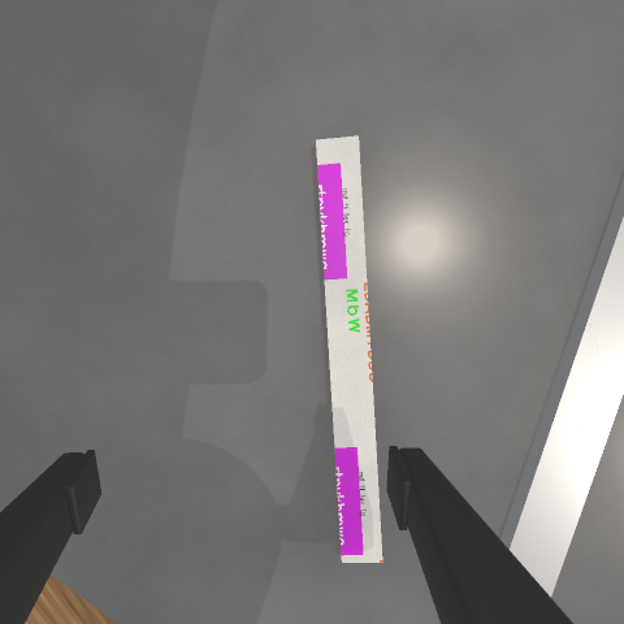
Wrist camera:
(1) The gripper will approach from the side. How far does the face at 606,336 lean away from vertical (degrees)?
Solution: 90
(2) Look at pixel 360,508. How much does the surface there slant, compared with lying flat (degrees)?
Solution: 0
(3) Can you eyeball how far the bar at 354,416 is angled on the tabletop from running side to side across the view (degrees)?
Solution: 86
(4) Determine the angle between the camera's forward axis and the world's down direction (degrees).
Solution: 4
